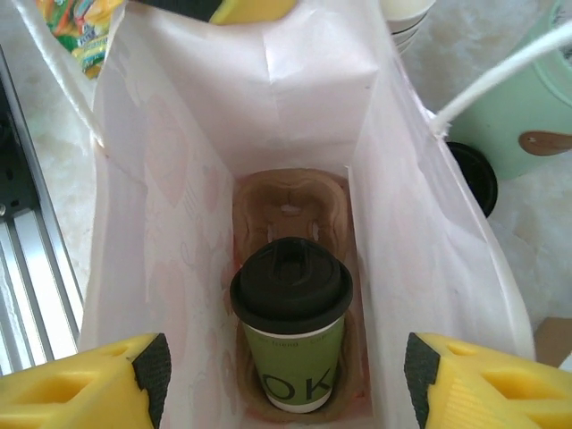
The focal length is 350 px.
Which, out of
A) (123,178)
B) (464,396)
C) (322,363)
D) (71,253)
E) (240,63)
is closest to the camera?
(464,396)

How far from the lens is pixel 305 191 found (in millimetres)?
311

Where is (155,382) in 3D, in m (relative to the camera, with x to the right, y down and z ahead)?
(-0.032, 0.040, 0.084)

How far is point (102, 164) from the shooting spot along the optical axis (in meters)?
0.122

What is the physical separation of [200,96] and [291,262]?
124mm

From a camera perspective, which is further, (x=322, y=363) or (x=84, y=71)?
(x=84, y=71)

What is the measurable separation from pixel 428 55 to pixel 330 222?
0.272 metres

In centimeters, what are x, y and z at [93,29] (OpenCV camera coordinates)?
(-22.0, -21.6, 39.7)

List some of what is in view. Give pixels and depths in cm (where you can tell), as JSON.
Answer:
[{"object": "paper bag", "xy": [179, 223]}, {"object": "takeout coffee", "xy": [290, 335], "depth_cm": 21.9}, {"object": "cardboard carrier", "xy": [290, 201], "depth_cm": 32.5}, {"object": "white handle", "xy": [501, 77]}]

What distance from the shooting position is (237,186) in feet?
1.042

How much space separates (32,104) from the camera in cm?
40.1

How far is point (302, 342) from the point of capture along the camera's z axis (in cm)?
22.3

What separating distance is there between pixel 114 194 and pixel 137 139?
1.25 inches

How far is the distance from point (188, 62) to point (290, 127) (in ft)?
0.261

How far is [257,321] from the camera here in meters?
0.222

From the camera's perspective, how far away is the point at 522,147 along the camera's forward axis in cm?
32.4

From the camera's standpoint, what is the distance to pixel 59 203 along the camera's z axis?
37.5 centimetres

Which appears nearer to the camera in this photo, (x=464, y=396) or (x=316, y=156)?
(x=464, y=396)
